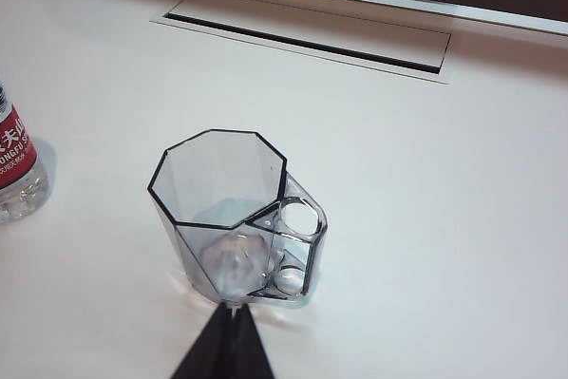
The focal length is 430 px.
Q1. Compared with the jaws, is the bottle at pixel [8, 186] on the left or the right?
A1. left

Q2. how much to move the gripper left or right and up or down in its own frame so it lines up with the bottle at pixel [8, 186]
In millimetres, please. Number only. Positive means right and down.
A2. -203, 115

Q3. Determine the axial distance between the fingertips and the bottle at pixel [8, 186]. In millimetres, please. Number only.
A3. 208

